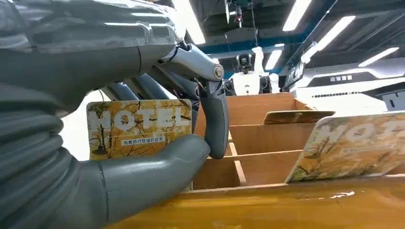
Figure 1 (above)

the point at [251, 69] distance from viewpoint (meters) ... 2.02
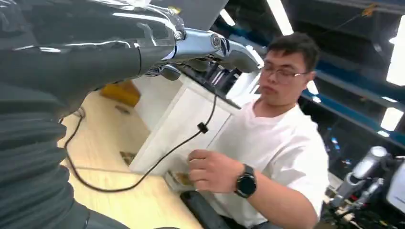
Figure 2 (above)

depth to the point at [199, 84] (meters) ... 0.45
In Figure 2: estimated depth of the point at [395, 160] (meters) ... 1.34
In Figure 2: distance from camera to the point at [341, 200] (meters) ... 1.53
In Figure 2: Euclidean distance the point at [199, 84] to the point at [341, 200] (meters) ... 1.66
